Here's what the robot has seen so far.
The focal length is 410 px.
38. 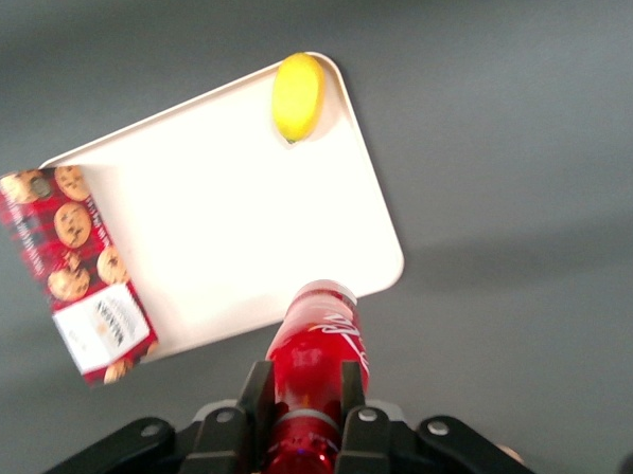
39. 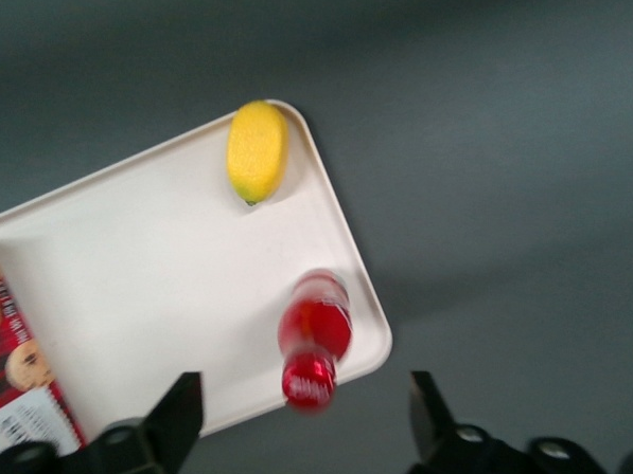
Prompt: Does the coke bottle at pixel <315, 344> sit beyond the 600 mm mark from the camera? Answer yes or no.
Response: no

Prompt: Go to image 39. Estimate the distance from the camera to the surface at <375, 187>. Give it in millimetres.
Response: Estimated at 372 mm.

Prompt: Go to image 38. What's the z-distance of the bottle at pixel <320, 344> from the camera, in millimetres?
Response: It's roughly 173 mm from the lens.

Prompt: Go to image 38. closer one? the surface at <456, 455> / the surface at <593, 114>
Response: That's the surface at <456, 455>.

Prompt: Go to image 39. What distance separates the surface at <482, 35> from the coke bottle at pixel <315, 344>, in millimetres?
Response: roughly 308 mm

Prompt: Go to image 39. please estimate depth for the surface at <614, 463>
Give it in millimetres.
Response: Around 396 mm.

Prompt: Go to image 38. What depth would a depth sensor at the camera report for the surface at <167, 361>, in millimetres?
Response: Approximately 507 mm.

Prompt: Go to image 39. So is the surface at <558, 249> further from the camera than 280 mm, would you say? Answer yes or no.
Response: yes

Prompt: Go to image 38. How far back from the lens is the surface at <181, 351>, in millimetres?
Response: Close to 503 mm.

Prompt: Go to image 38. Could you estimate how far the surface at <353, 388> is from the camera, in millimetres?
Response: Looks like 125 mm.

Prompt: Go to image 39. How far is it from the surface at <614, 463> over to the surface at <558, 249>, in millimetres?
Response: Roughly 230 mm.

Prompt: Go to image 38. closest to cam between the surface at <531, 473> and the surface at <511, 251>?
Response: It's the surface at <531, 473>.

